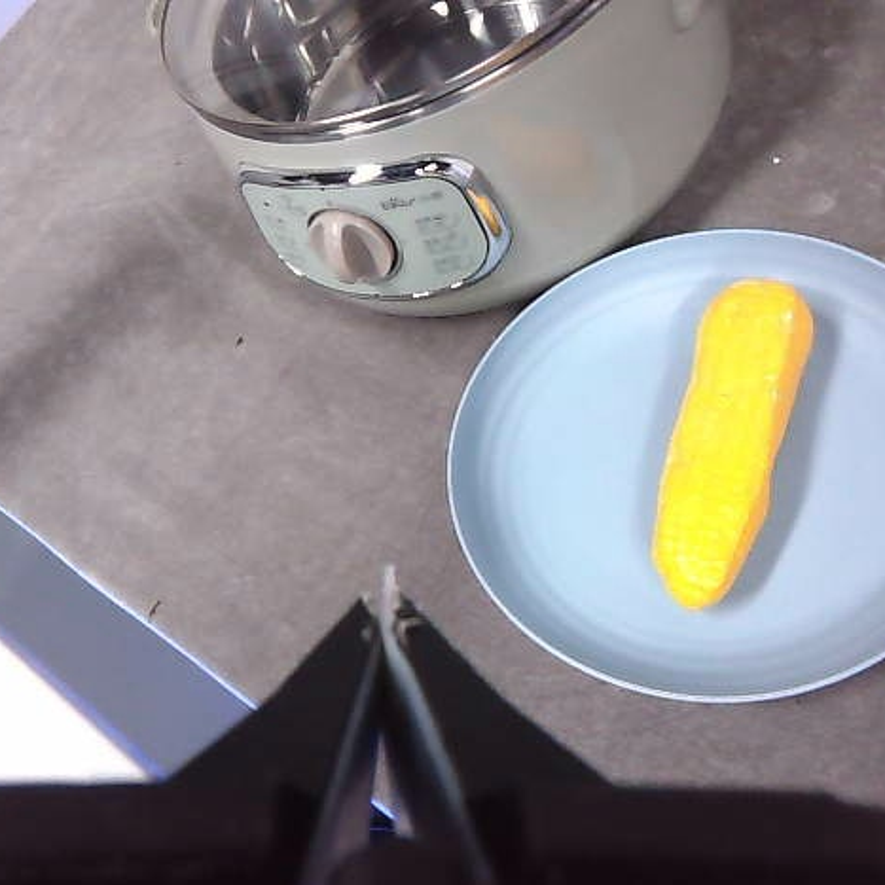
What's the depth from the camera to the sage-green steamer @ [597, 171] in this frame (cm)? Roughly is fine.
35 cm
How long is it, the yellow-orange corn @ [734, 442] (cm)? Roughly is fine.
13 cm
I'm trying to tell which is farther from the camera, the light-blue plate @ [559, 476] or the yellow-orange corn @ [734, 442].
the light-blue plate
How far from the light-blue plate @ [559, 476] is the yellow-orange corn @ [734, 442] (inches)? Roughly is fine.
3 in
